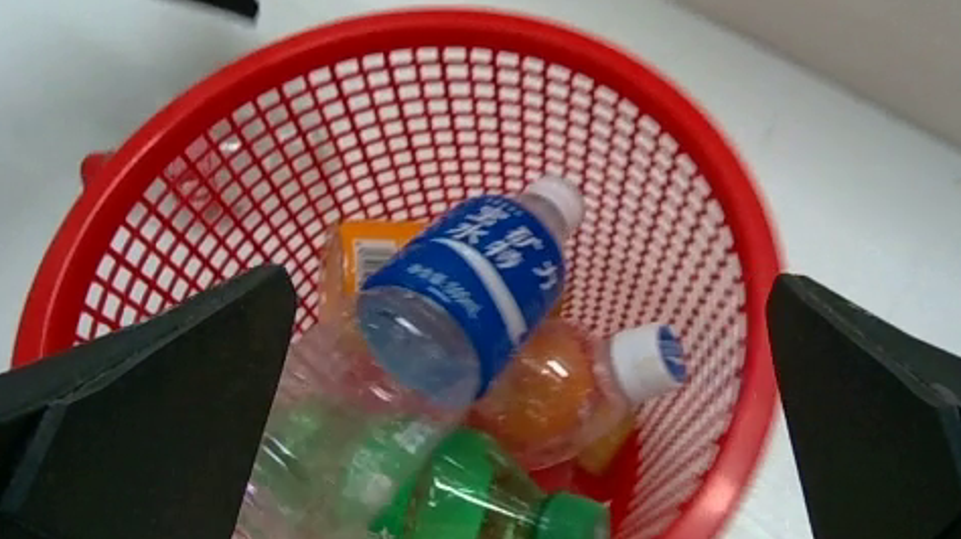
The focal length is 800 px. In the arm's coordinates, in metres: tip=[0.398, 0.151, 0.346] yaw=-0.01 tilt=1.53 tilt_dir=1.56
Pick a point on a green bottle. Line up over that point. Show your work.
Green bottle: at (469, 519)
Spot straight below the gripper: (550, 534)
Error right in the image ≈ -0.030 m
Error up in the image ≈ 0.006 m
Image right, in the arm's axes = (cos(yaw), sin(yaw)) = (cos(-0.01), sin(-0.01)) = (1.000, -0.010)
Image up, in the arm's axes = (-sin(yaw), cos(yaw)) = (0.010, 1.000)
Move = error right · image right + error up · image up = -0.030 · (1.000, -0.010) + 0.006 · (0.010, 1.000) = (-0.030, 0.006) m
Goal = tip + move = (0.398, 0.151) + (-0.030, 0.006) = (0.368, 0.157) m
Distance to move = √((-0.030)² + 0.006²) = 0.031 m
Lined up before moving (within 0.02 m)? 0.031 ≥ 0.02, so no
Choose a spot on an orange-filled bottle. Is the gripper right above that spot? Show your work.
Orange-filled bottle: at (568, 388)
Spot straight below the gripper: (550, 534)
Error right in the image ≈ 0.006 m
Error up in the image ≈ 0.066 m
Image right, in the arm's axes = (cos(yaw), sin(yaw)) = (cos(-0.01), sin(-0.01)) = (1.000, -0.010)
Image up, in the arm's axes = (-sin(yaw), cos(yaw)) = (0.010, 1.000)
Move = error right · image right + error up · image up = 0.006 · (1.000, -0.010) + 0.066 · (0.010, 1.000) = (0.007, 0.066) m
Goal = tip + move = (0.398, 0.151) + (0.007, 0.066) = (0.405, 0.217) m
Distance to move = √(0.007² + 0.066²) = 0.066 m
Lined up (within 0.02 m)? 0.066 ≥ 0.02, so no
